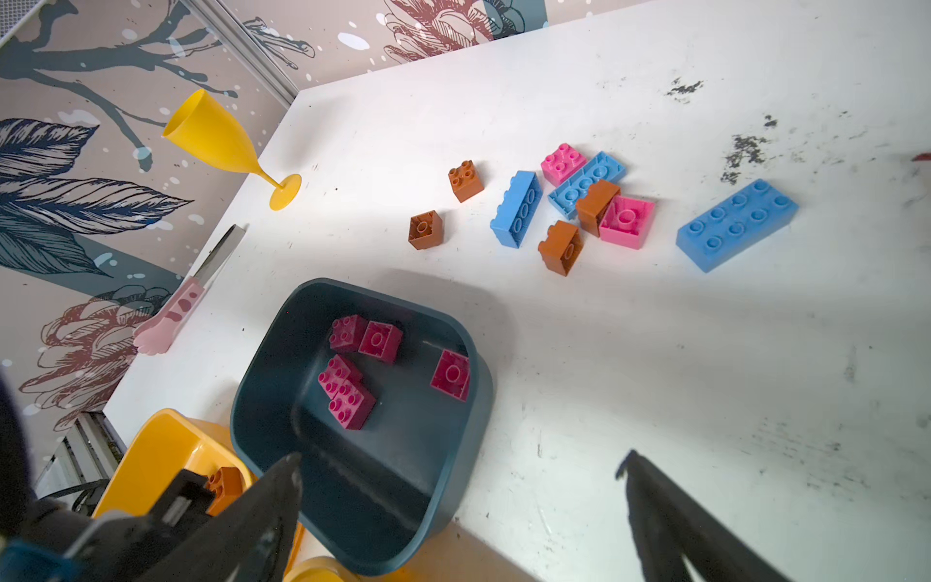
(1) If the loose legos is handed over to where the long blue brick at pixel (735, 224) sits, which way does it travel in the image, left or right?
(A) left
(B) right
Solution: B
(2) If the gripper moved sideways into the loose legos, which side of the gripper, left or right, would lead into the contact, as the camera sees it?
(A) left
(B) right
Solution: B
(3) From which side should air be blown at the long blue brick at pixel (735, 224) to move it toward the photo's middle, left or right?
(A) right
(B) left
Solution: A
